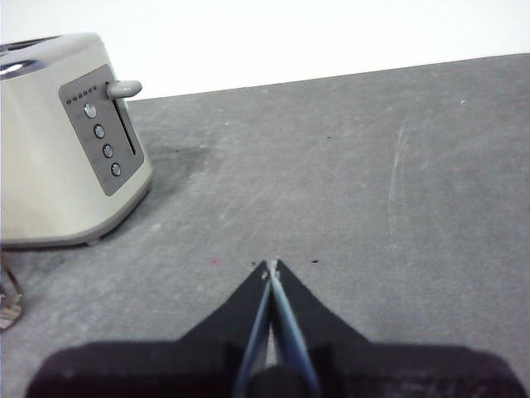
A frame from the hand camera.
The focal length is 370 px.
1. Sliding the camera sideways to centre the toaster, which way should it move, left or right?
Left
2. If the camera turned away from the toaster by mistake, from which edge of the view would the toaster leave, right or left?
Left
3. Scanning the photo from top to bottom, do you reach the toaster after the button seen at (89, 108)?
Yes
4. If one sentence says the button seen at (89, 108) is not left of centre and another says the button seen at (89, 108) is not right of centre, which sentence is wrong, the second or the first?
The first
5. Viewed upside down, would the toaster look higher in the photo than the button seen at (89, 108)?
Yes
